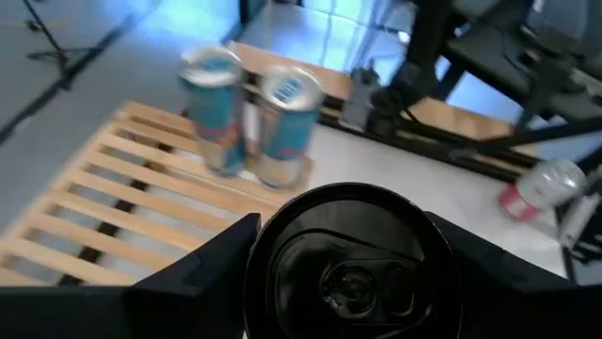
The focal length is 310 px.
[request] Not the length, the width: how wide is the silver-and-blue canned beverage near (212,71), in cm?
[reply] 4.6 cm
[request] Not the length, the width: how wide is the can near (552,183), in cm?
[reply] 6.5 cm
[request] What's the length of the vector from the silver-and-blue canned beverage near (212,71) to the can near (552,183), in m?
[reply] 0.527 m
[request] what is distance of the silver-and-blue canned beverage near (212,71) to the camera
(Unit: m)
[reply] 0.245 m
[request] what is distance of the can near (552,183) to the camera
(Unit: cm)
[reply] 47.3 cm
